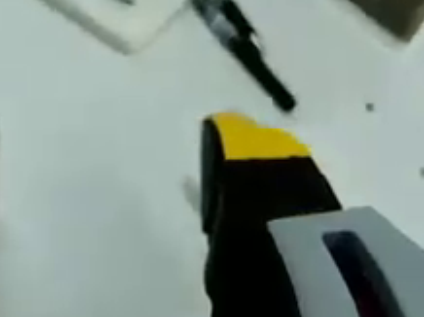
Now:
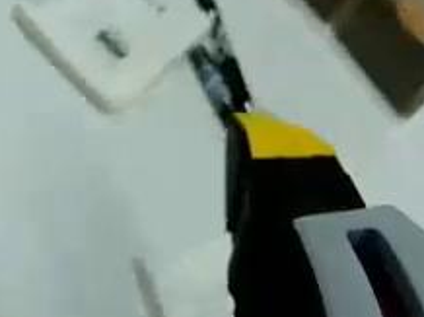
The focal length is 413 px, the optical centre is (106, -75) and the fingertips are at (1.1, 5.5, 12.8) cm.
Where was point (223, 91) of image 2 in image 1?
[228, 27]
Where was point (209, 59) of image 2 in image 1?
[210, 2]
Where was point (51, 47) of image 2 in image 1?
[64, 2]
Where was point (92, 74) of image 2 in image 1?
[106, 19]
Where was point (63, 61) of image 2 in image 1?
[77, 11]
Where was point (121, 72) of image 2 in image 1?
[132, 17]
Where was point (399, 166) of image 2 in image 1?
[406, 88]
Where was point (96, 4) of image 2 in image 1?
out of view
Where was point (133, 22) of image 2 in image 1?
out of view
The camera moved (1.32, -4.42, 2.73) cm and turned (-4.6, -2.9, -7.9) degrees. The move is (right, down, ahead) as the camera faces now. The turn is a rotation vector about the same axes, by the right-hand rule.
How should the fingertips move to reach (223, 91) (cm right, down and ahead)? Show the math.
In image 1: (228, 27)
Lens distortion: too large to triangulate
Depth by eye ≈ 23.4 cm
Right of the camera ≈ 7.3 cm
Down from the camera ≈ 10.3 cm
Offset = (right, down, depth) - fingertips = (7.3, 10.3, 23.4) - (1.1, 5.5, 12.8) = (6.2, 4.8, 10.6) cm
Between the fingers? no
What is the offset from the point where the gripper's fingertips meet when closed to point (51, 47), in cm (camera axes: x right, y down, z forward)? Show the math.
In image 1: (64, 2)
Lens distortion: small
Without the rotation = (64, 2) rotated by (4.6, 2.9, 7.9) degrees = (78, -37)
Disparity in y = -37 - 47 = -84 px
Pixels from centre = -37 - (-75) = 38 px
Depth = (focal length * move down - pixels from centre * move ahead) / disparity = (413 * (-4.42) - 38 * 2.73) / (-84) = (-1825.46 - 103.74) / (-84) = -1929.2 / (-84) = 23.0 cm
Right of the camera ≈ -3.1 cm
Down from the camera ≈ 7.1 cm
Offset = (right, down, depth) - fingertips = (-3.1, 7.1, 23.0) - (1.1, 5.5, 12.8) = (-4.2, 1.6, 10.2) cm
Between the fingers? no
